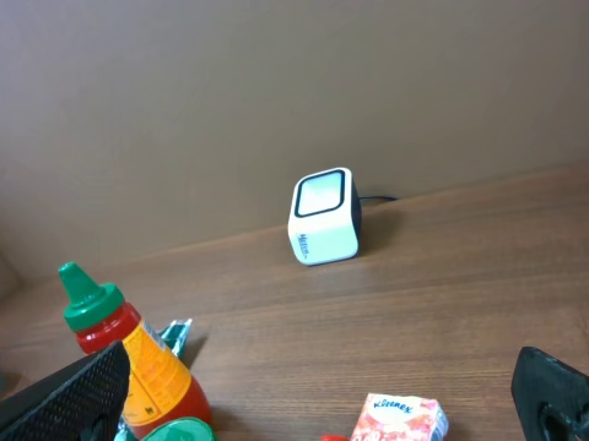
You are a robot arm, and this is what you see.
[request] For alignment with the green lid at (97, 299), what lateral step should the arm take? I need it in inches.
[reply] 6.4in left
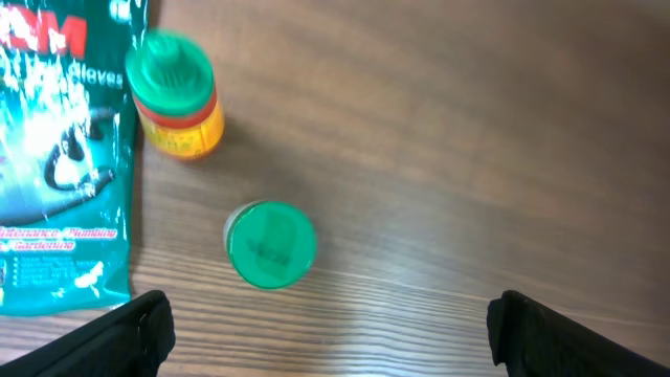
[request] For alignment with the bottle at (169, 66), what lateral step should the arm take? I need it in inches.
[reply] 3.1in left
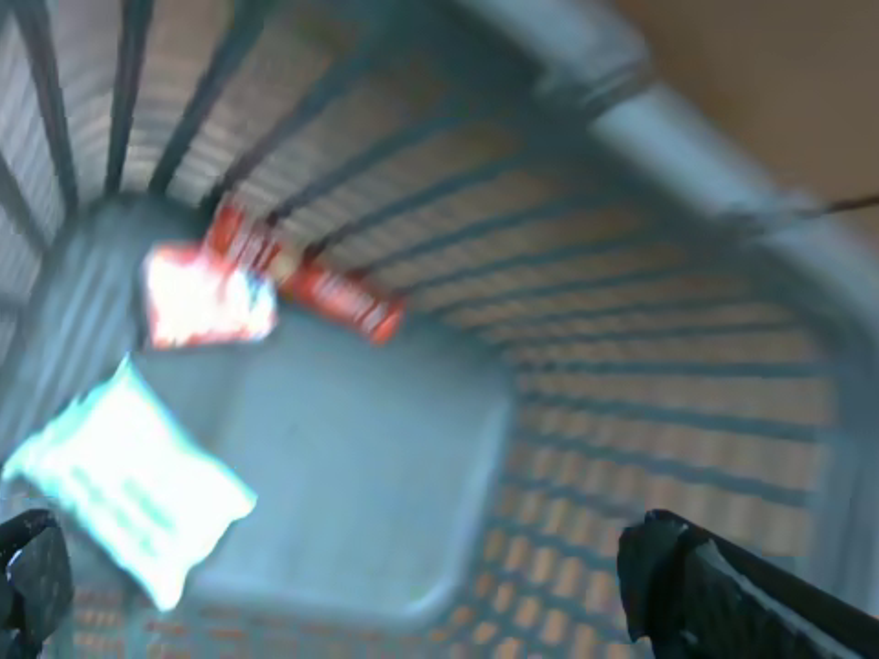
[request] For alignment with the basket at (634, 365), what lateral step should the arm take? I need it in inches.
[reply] 7.3in right
